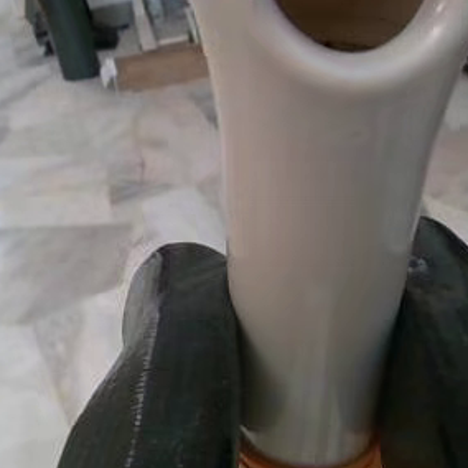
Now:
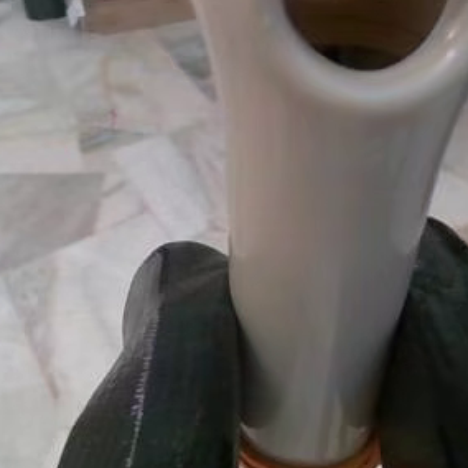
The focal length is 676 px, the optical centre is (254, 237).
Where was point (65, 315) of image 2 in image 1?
[91, 363]
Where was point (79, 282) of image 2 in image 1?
[106, 331]
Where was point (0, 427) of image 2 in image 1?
out of view
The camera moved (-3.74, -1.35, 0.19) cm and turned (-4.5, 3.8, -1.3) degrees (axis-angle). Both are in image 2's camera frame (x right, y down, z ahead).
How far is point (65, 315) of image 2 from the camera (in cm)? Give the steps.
In image 1: (91, 363)
Lens distortion: small
Without the rotation = (91, 363) rotated by (4.5, -3.8, 1.3) degrees = (43, 306)
Shift in x = 43 - 65 = -22 px
Pixels from centre = 43 - 254 = -211 px
Depth = (focal length · move right - pixels from centre · move ahead) / shift = (676 · (-3.74) - (-211) · 0.19) / (-22) = (-2528.24 - (-40.09)) / (-22) = -2488.15 / (-22) = 113.1 cm
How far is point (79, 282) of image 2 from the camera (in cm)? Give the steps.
In image 1: (106, 331)
Lens distortion: small
Without the rotation = (106, 331) rotated by (4.5, -3.8, 1.3) degrees = (58, 275)
Shift in x = 58 - 79 = -21 px
Pixels from centre = 58 - 254 = -196 px
Depth = (focal length · move right - pixels from centre · move ahead) / shift = (676 · (-3.74) - (-196) · 0.19) / (-21) = (-2528.24 - (-37.24)) / (-21) = -2491 / (-21) = 118.6 cm
